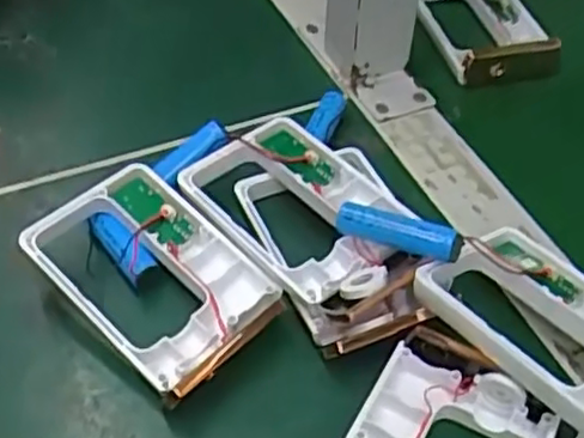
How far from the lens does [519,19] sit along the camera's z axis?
0.504 meters

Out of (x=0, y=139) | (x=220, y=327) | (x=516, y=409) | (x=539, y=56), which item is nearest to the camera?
(x=516, y=409)

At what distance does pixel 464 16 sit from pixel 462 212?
7.96 inches

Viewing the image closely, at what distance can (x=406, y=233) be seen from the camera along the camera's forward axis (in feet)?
1.038

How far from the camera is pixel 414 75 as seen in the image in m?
0.455

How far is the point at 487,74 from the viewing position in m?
0.459

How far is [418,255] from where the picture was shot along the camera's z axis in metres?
0.323

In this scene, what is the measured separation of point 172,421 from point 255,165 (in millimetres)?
129

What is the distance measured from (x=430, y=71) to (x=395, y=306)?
181 mm

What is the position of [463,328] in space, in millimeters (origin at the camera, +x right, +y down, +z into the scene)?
(67, 43, 301)

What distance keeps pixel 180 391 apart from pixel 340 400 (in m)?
0.064

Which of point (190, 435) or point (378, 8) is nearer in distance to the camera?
point (190, 435)

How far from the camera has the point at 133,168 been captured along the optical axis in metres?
0.361

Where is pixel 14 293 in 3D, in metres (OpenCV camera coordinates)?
(-0.122, 0.033, 0.347)

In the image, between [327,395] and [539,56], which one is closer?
[327,395]

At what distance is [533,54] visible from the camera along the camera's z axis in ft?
1.477

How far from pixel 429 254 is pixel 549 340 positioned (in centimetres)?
6.7

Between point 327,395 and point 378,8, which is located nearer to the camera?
point 327,395

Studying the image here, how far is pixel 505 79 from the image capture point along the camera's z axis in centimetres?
46.5

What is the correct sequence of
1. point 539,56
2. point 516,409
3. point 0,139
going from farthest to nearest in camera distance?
point 539,56 > point 0,139 > point 516,409

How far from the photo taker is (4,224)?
374 mm

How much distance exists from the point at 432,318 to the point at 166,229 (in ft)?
0.401

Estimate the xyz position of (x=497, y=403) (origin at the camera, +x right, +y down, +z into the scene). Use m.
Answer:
(0.079, 0.071, 0.298)
